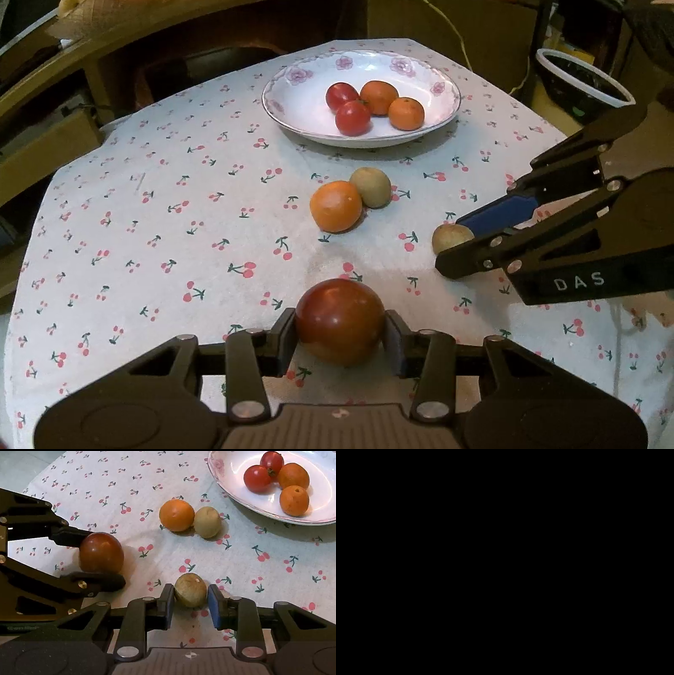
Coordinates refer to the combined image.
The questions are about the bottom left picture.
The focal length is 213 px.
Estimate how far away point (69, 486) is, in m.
0.272
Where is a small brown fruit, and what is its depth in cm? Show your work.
Pixel: (190, 589)
Edges: (189, 608), (191, 572)
Span in the image = sqrt((191 - 189)^2 + (608 - 572)^2) = 36 px
Actual span ≈ 2.5 cm
Depth = focal length * actual span / span in the image = 213 * 2.5 / 36 = 14.8 cm
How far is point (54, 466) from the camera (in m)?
0.311
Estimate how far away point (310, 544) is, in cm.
18.3
